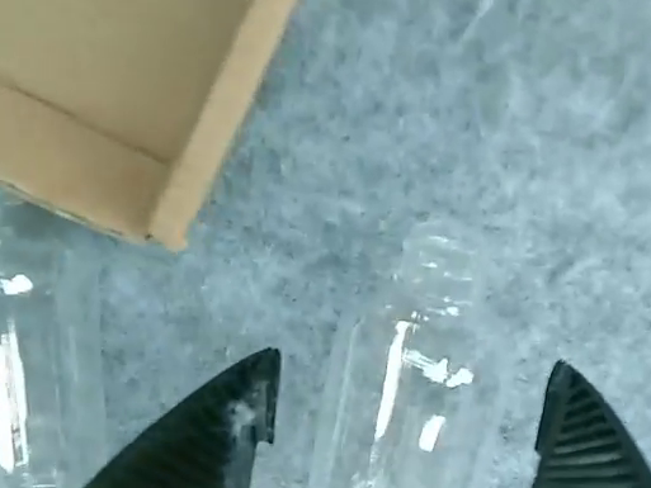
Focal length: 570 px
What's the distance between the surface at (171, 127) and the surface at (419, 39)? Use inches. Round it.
2 inches
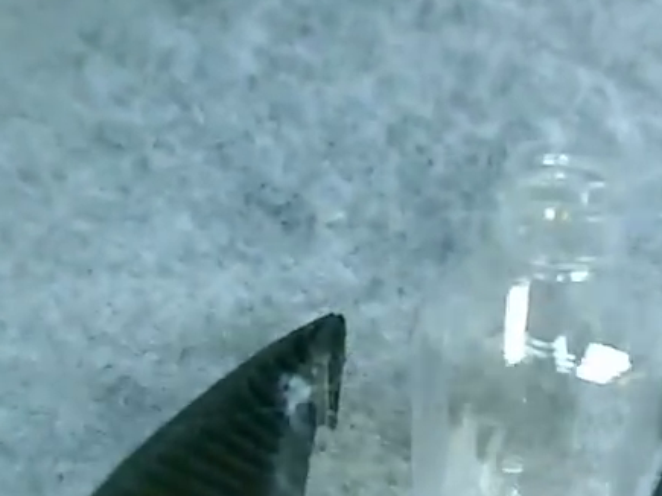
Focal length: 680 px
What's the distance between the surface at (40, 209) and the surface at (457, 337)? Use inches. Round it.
3 inches
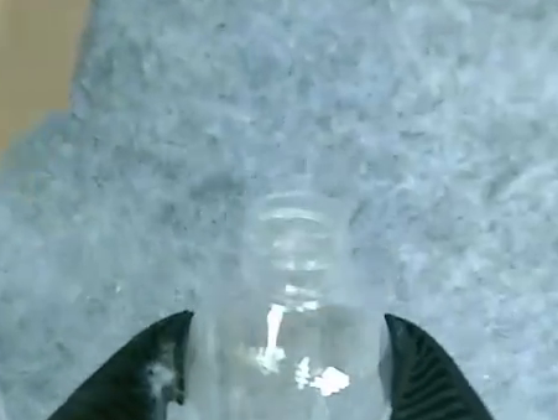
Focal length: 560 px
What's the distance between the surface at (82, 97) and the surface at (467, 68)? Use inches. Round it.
3 inches
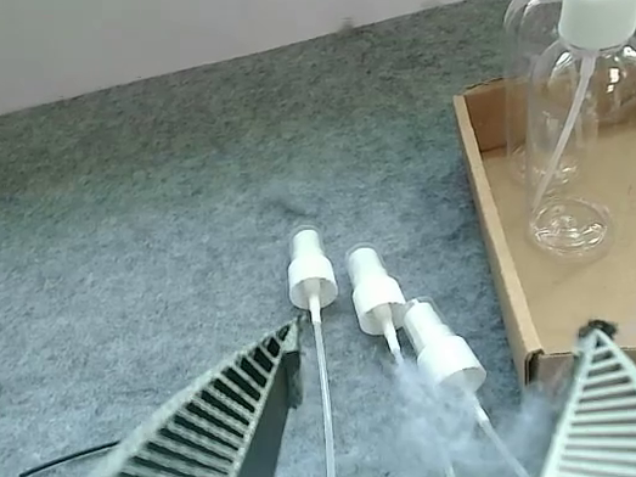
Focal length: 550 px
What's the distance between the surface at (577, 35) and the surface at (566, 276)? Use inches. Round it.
4 inches
